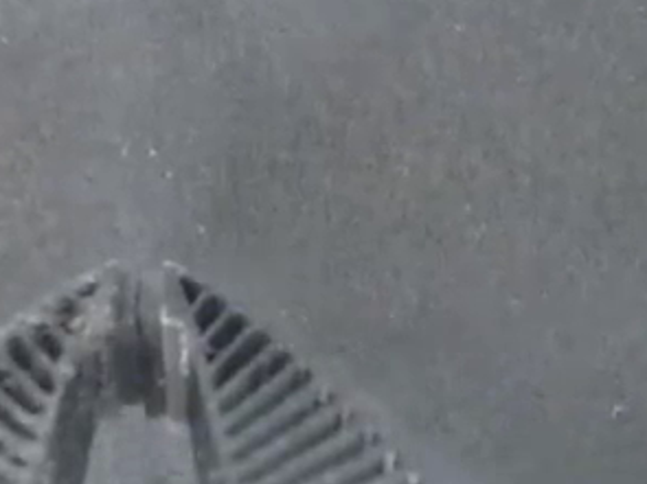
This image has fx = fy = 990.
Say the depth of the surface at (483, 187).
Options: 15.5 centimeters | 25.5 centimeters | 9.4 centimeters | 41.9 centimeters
15.5 centimeters
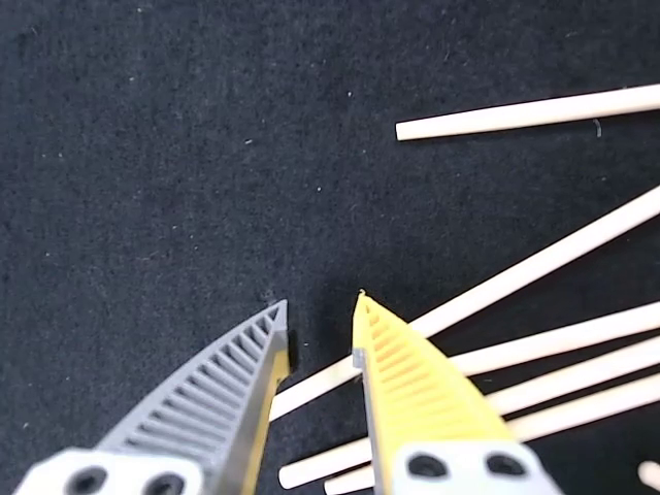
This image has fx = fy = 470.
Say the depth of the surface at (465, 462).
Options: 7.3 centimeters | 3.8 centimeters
7.3 centimeters
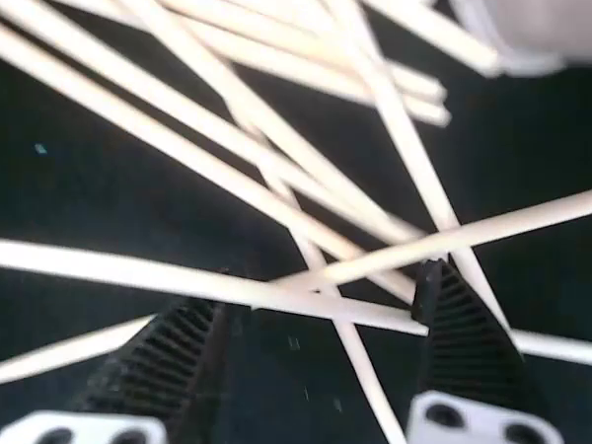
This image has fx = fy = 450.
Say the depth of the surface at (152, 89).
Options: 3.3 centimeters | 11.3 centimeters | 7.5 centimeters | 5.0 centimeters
11.3 centimeters
